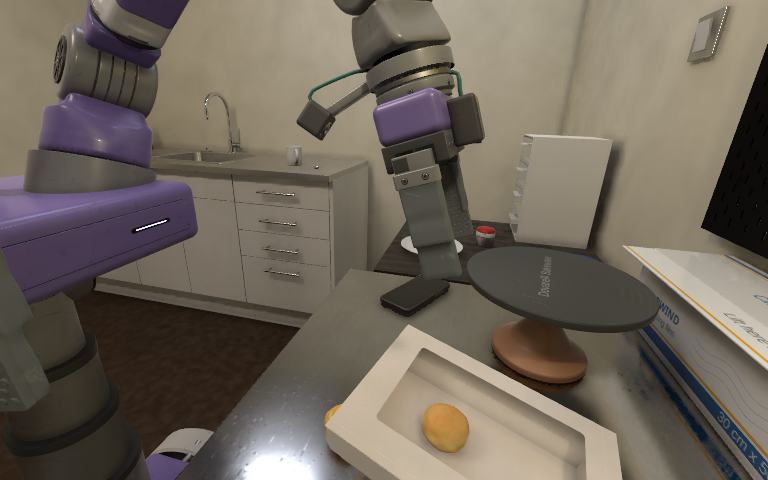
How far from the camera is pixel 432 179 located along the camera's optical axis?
0.231 meters

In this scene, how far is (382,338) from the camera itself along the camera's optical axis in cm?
56.2

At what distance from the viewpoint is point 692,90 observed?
2.440ft

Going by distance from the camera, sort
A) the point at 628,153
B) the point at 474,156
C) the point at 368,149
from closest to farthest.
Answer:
the point at 628,153
the point at 474,156
the point at 368,149

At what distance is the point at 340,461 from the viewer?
14.18 inches

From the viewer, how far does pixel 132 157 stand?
1.714ft

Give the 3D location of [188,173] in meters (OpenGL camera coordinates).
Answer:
(-1.001, 0.340, -1.747)

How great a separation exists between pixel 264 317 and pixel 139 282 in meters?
0.816

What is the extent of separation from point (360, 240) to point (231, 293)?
80.0 centimetres

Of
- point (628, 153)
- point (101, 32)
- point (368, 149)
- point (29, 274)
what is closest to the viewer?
point (29, 274)

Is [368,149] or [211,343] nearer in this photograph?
[211,343]

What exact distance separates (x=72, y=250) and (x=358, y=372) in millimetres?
387

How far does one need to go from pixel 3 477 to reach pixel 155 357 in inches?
24.28

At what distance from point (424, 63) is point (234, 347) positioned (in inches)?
74.12

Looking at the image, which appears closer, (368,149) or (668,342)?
(668,342)

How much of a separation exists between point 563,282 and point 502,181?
157.2cm

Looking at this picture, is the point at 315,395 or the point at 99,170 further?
the point at 99,170

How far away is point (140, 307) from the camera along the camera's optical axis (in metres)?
2.123

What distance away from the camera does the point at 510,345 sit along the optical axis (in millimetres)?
519

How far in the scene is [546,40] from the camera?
1680 millimetres

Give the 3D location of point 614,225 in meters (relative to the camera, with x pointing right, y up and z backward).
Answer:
(0.708, 0.045, -1.048)

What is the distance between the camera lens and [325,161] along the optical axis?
77.94 inches

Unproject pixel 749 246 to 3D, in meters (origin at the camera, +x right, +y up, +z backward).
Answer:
(0.554, -0.010, -0.518)
